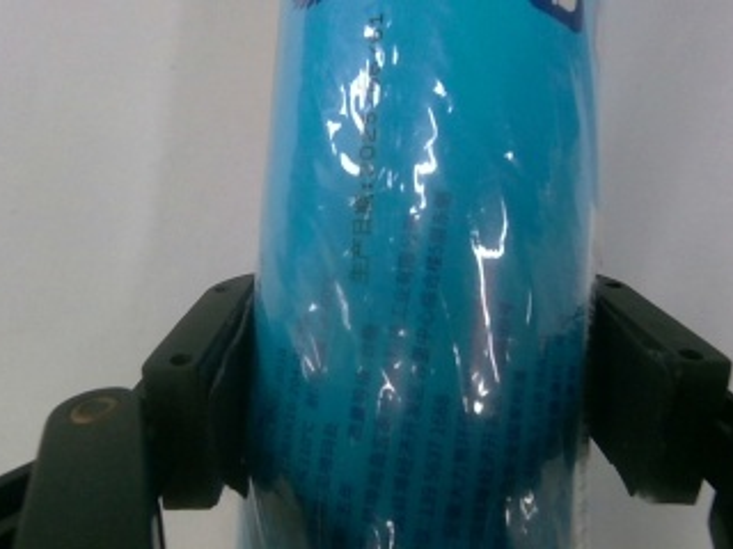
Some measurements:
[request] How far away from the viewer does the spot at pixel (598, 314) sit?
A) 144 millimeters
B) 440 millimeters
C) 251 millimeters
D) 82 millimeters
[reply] D)
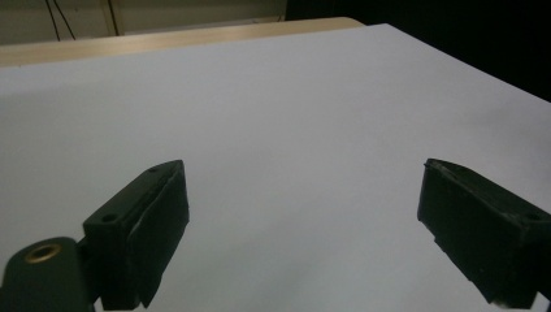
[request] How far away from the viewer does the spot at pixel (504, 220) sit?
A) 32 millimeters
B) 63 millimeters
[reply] B)
